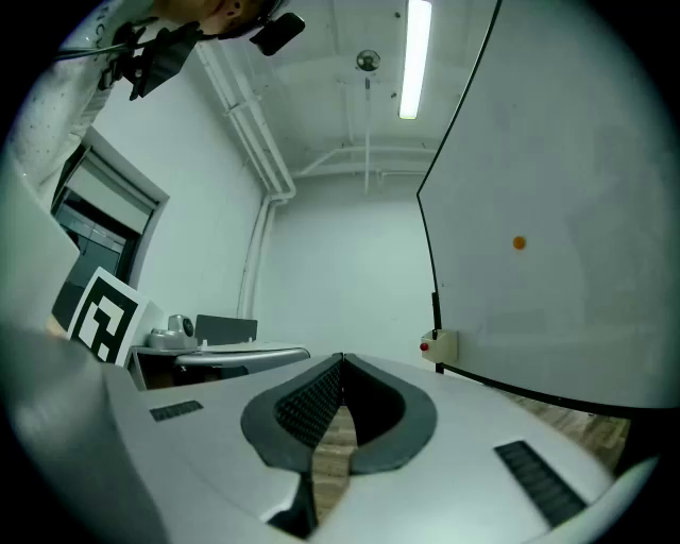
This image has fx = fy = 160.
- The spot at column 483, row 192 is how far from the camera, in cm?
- ~37.2 centimeters
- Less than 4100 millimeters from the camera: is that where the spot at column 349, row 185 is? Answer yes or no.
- Yes
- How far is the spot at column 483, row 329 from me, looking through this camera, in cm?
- ~38.3 centimeters
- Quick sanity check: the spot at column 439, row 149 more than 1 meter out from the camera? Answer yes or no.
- No
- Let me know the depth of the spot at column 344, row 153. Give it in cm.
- ~224.7 centimeters
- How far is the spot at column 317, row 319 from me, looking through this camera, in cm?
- ~191.9 centimeters
